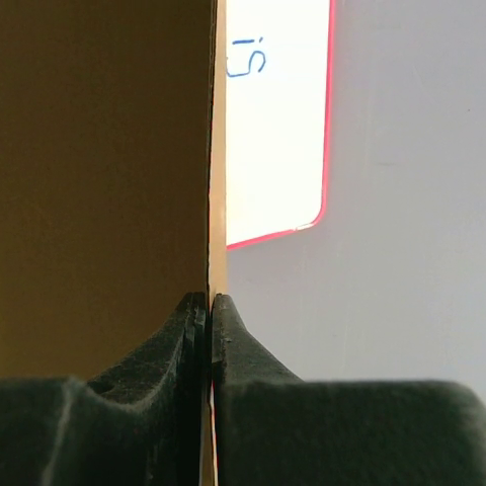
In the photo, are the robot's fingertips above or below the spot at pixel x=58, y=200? below
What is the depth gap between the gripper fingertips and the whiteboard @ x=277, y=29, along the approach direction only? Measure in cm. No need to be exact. 35cm
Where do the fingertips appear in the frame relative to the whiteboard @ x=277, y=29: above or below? below
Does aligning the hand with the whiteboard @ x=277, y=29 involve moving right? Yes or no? yes
